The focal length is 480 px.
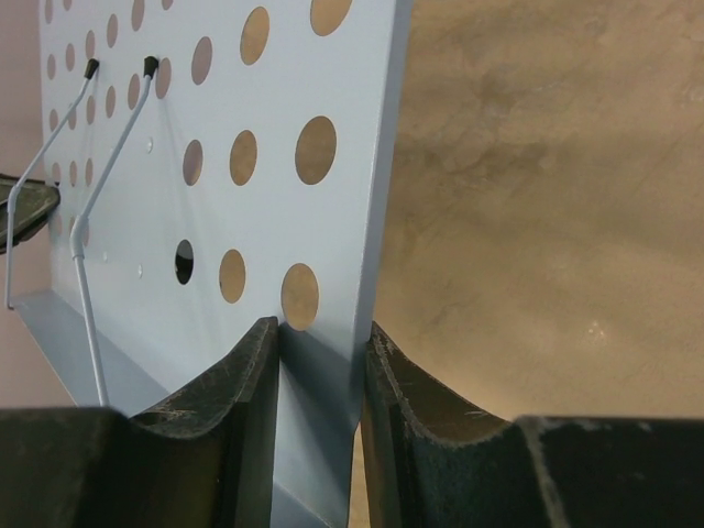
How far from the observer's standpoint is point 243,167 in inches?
6.35

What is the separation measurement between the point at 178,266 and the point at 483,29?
0.299 m

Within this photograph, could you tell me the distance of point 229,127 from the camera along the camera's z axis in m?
0.168

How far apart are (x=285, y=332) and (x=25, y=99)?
22.89 inches

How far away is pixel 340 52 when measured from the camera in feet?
0.422

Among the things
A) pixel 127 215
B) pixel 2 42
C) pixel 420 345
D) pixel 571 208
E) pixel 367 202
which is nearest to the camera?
pixel 367 202

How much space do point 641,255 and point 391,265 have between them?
17.7 cm

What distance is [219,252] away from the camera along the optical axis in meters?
0.172

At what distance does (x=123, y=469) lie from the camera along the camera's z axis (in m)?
0.039

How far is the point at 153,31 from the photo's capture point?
0.216 m

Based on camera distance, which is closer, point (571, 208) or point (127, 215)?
point (127, 215)

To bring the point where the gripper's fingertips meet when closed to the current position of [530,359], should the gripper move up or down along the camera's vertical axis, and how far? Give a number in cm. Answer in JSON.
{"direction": "down", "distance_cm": 3.2}

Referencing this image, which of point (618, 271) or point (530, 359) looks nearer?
point (618, 271)

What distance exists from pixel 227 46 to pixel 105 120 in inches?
5.74

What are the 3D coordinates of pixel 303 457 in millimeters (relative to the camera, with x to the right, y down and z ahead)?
(-14, 56, 137)

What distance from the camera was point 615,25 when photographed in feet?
0.986

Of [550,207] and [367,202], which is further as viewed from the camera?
[550,207]

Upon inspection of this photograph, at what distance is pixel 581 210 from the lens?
298 millimetres

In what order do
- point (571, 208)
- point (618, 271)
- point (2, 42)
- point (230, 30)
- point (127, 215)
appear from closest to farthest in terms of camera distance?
point (230, 30), point (127, 215), point (618, 271), point (571, 208), point (2, 42)

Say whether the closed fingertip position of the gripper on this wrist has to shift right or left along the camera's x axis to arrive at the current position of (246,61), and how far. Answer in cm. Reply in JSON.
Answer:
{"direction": "left", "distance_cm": 2.5}

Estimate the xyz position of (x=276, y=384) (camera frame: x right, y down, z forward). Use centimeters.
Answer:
(-2.1, 3.3, 12.8)

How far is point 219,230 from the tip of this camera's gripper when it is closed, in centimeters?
6.0

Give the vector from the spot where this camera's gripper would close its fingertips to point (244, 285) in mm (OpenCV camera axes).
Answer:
(-25, -21, 12)

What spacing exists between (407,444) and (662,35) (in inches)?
12.35

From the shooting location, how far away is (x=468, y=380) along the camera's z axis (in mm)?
331

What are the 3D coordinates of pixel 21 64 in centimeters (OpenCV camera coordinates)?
(-38.0, -23.0, 52.4)

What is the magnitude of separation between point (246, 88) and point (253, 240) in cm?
5.2
